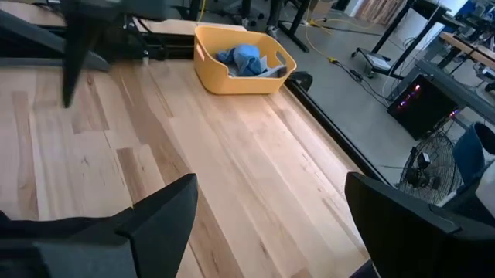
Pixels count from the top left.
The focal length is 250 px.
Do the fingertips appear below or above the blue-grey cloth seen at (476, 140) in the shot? below
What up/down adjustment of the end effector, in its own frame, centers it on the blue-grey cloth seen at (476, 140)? down: 1.1 inches
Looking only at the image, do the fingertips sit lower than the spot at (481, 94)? yes
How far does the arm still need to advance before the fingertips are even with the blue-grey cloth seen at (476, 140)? 5.0 inches
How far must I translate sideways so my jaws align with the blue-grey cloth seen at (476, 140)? right: 8.1 inches
